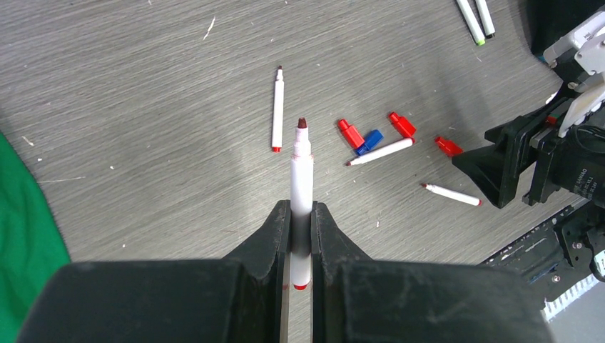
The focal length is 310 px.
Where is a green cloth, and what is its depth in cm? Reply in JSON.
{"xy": [34, 254], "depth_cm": 25.6}
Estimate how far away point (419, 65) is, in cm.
35.8
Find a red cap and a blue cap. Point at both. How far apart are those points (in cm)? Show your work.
Red cap: pixel (402, 124), depth ≈ 34.2 cm
Blue cap: pixel (372, 138), depth ≈ 33.2 cm
Difference across the image ≈ 3.9 cm
Depth difference = 34.2 − 33.2 = 1.0 cm
Distance = √(difference across the image² + depth difference²) = √(3.9² + 1.0²) = 4.0 cm
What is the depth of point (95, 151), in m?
0.27
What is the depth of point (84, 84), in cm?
26.9
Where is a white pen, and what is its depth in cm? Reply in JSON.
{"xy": [404, 143], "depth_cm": 34.7}
